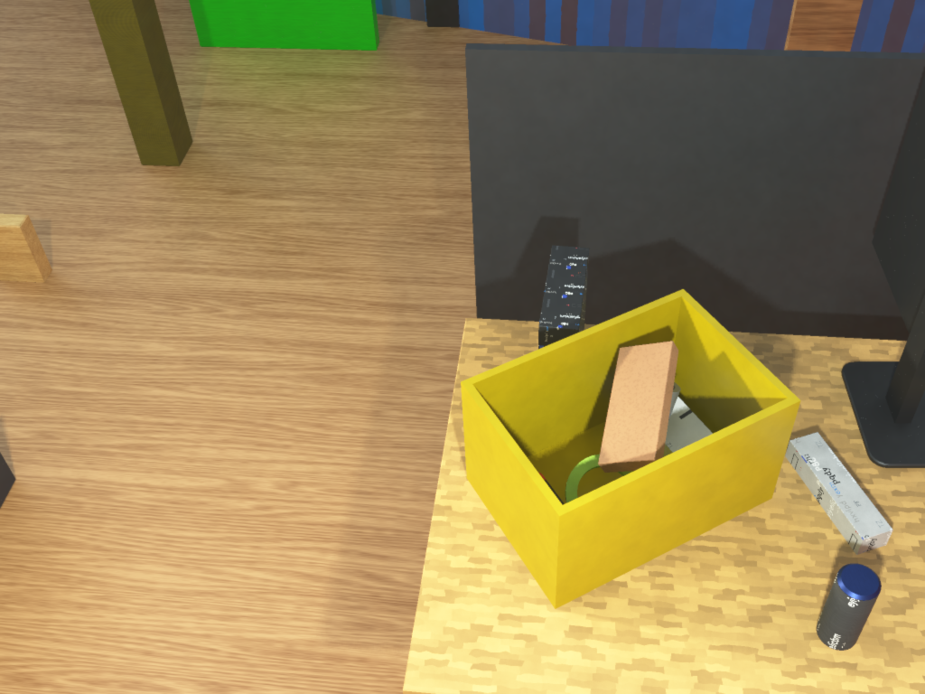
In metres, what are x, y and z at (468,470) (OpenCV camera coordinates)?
(0.009, 0.188, 1.532)

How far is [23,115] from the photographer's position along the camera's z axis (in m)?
4.100

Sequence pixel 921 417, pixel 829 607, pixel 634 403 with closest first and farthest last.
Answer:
pixel 829 607 → pixel 634 403 → pixel 921 417

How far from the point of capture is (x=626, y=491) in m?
1.277

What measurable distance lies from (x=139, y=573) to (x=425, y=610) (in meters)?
1.385

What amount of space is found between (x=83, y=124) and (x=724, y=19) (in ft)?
8.479

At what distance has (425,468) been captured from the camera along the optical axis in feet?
8.970

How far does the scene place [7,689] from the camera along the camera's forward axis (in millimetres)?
2329

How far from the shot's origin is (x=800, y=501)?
1500mm

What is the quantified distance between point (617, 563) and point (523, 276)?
76.3 centimetres

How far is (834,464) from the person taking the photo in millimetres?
1497

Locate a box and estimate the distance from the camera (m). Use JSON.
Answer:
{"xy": [838, 493], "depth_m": 1.460}

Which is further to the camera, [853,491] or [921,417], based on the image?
[921,417]

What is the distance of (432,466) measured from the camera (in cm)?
273.8

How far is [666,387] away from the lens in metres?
1.395

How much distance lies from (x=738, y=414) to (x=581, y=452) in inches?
9.83

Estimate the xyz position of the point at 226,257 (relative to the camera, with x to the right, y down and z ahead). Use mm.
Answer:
(-800, -304, 3406)

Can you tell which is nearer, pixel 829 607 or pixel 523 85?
pixel 829 607
